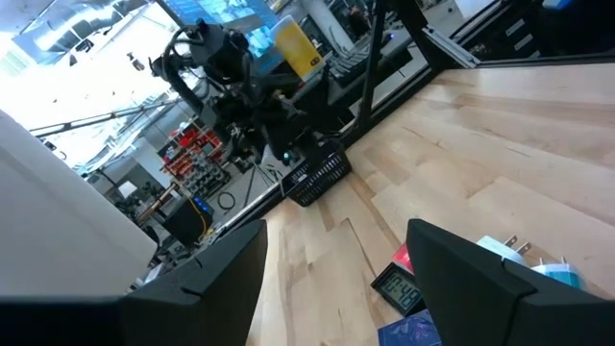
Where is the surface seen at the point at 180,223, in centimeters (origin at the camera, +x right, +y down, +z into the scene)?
(-170.6, 62.1, 407.3)

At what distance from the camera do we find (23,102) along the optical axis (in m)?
3.322

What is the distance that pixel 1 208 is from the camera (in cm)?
27.4

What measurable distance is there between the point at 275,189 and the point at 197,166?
3552 millimetres

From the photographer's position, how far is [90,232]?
322 mm

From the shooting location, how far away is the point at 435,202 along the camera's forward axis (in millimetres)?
375

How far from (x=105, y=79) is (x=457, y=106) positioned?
13.610ft

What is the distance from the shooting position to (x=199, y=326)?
0.056 metres

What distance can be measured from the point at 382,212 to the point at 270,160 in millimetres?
204

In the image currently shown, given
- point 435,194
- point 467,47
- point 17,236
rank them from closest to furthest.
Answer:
point 17,236 < point 435,194 < point 467,47

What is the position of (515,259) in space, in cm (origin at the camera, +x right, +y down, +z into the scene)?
(14.9, 6.0, 22.4)

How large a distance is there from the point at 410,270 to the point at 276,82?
0.319 m

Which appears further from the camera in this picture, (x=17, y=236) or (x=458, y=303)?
(x=17, y=236)

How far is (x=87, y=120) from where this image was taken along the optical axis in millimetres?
3563

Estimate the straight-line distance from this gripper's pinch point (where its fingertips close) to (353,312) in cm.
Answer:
25.2

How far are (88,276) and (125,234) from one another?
6.3 cm

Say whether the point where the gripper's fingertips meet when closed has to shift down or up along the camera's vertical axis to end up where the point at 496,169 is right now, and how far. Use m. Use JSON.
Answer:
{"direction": "up", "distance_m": 0.026}

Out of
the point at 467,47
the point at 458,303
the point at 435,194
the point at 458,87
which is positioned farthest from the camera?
the point at 467,47

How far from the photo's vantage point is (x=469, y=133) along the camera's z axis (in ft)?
1.450

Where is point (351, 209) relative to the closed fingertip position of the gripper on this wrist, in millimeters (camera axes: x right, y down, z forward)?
(57, 34, 396)

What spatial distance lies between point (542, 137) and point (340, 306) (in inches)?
11.34

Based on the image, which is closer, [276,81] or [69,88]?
[276,81]

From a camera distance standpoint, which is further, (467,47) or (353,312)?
(467,47)

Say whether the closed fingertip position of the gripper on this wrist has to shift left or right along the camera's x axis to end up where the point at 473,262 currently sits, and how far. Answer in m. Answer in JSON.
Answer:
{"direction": "right", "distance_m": 0.028}

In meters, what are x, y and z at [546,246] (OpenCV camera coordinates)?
(0.186, 0.055, 0.242)

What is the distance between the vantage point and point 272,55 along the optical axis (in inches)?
44.14

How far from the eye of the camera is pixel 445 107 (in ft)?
1.853
